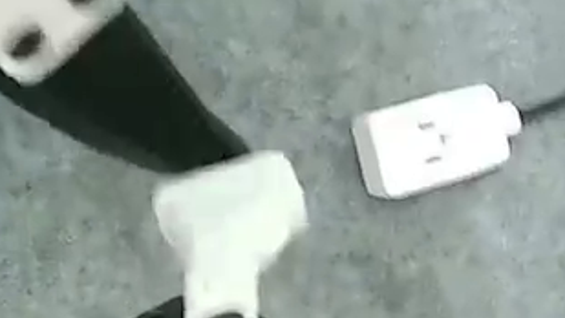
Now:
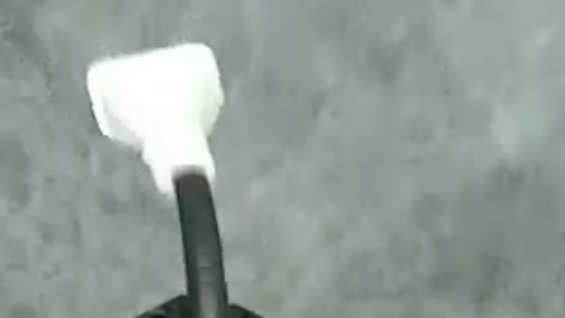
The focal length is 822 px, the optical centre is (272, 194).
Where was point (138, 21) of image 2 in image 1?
hidden
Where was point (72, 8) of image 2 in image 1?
hidden
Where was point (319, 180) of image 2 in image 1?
out of view
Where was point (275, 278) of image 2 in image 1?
out of view
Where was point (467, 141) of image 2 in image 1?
out of view
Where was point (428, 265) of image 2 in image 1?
out of view
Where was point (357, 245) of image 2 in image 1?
out of view
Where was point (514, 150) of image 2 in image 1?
out of view
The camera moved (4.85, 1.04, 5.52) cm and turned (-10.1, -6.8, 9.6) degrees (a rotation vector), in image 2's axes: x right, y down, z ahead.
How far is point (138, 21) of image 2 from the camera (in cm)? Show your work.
In image 1: hidden, so can't triangulate
Estimated depth ≈ 21.9 cm
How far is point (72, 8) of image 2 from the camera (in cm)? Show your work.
In image 1: hidden, so can't triangulate
Estimated depth ≈ 21.5 cm
